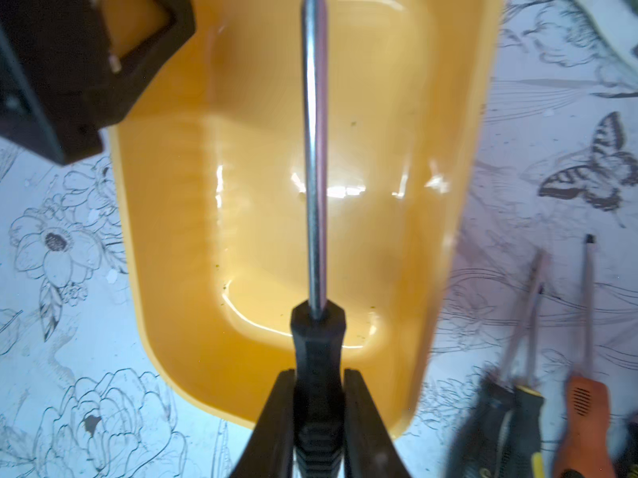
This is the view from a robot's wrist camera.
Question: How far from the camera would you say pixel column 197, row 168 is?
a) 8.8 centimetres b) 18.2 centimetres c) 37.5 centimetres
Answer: b

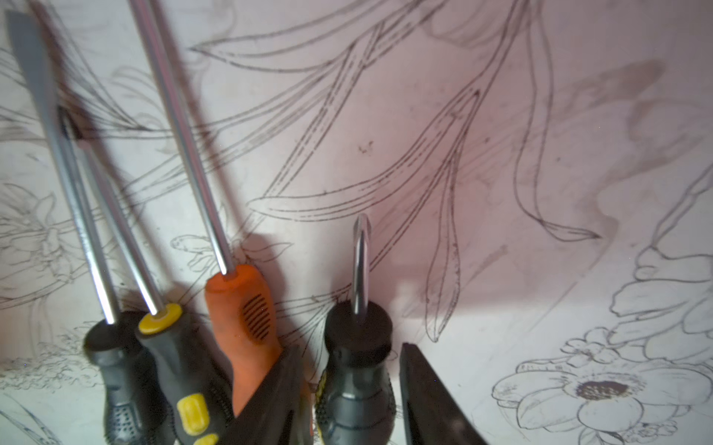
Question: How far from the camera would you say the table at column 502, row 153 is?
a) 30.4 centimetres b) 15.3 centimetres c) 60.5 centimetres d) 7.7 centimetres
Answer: d

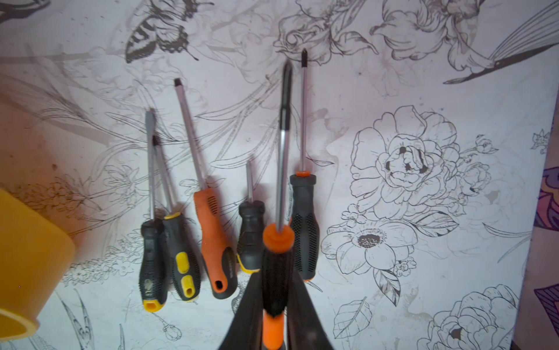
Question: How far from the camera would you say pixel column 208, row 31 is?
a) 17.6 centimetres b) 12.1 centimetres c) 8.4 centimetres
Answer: a

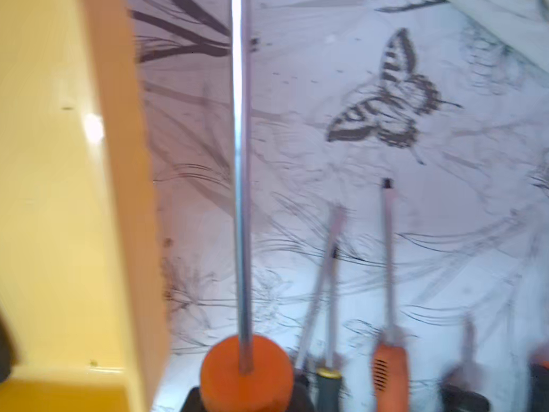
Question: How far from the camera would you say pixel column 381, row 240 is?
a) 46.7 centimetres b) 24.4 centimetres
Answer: b

